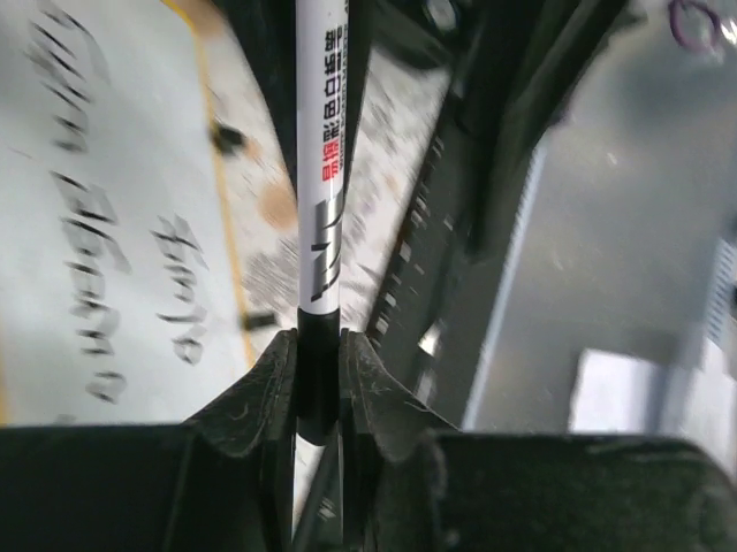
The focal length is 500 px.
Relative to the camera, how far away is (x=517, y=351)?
0.531m

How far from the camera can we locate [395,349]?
462mm

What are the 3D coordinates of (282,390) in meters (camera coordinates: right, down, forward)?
(-0.017, 0.023, 0.097)

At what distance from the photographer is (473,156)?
1.712 feet

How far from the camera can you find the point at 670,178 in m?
0.679

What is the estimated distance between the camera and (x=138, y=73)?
0.955ft

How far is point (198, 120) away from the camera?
353 millimetres

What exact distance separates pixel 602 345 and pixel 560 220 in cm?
15.6

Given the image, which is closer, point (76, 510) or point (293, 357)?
point (76, 510)

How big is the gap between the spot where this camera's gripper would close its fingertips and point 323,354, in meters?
0.021

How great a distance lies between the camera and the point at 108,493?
0.099 feet

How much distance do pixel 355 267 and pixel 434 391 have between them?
0.143 metres

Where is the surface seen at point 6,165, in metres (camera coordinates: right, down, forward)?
(-0.150, -0.046, 0.192)

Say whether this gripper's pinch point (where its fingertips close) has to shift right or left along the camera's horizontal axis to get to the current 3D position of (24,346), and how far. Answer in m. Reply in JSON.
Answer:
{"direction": "left", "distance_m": 0.124}

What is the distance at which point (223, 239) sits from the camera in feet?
1.193

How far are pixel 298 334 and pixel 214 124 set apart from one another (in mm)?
298

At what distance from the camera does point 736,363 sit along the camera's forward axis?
2.369 feet

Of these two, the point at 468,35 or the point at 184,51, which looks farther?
the point at 468,35

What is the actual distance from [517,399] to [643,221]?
298mm

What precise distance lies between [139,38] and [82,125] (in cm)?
9.4

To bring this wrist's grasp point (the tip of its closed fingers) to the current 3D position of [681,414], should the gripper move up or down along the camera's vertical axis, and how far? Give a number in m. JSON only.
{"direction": "down", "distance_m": 0.139}

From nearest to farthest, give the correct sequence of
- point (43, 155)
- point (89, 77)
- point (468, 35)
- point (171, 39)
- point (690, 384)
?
point (43, 155)
point (89, 77)
point (171, 39)
point (468, 35)
point (690, 384)

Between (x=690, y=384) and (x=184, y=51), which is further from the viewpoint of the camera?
(x=690, y=384)

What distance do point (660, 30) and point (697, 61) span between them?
83 millimetres

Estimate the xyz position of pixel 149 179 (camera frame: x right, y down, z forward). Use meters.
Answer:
(-0.130, -0.057, 0.285)

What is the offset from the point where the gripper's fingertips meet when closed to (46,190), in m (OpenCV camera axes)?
(-0.131, -0.059, 0.062)

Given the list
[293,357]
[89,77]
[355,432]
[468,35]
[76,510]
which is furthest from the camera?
[468,35]
